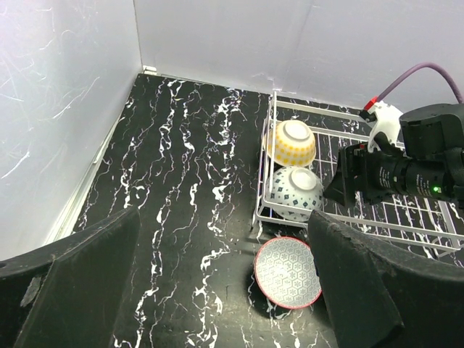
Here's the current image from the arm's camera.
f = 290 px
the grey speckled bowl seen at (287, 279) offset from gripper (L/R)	right: 0.105 m
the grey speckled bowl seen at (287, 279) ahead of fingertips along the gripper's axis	0.096 m
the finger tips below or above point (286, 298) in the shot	above
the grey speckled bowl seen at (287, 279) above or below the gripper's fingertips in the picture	below
